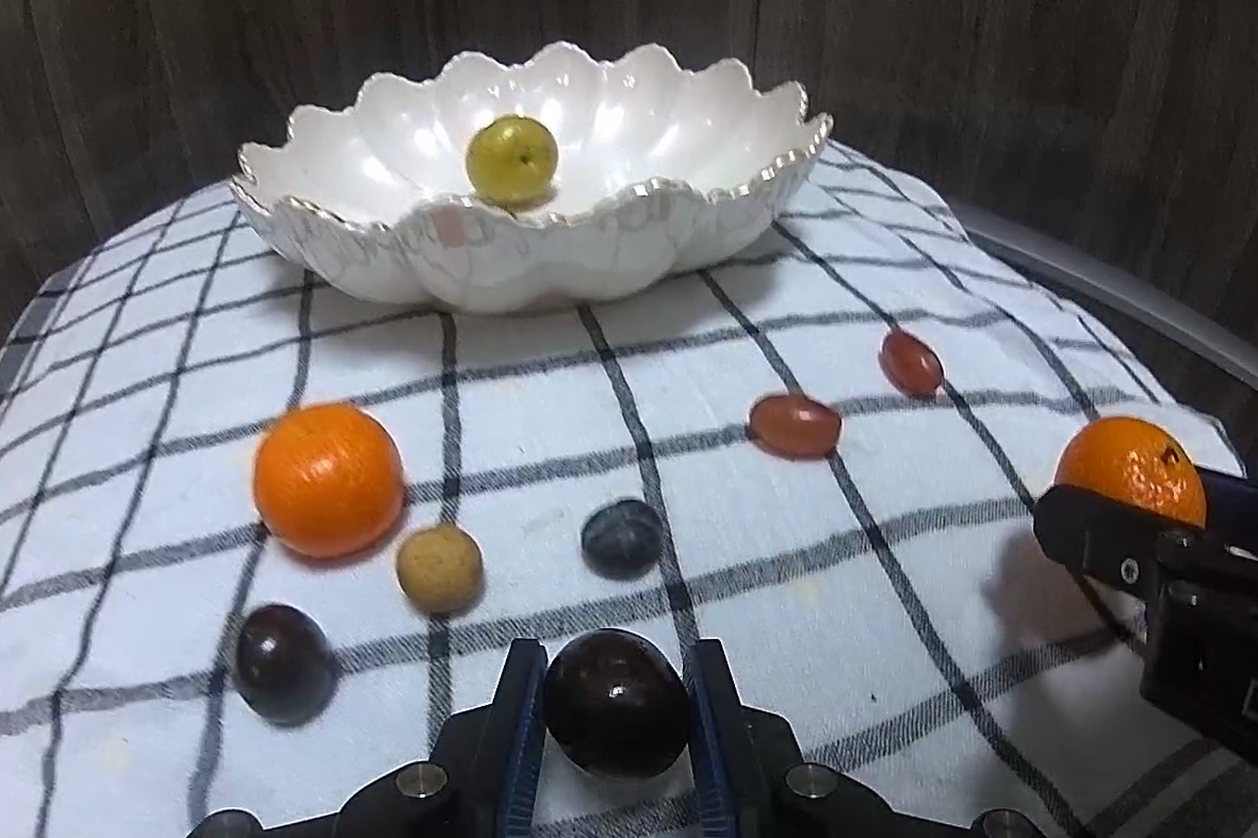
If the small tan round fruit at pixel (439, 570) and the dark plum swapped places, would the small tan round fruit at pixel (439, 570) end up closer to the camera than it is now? Yes
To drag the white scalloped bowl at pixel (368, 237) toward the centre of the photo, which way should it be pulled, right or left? Right
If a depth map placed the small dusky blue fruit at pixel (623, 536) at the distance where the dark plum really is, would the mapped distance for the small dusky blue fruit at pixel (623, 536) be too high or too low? Too low
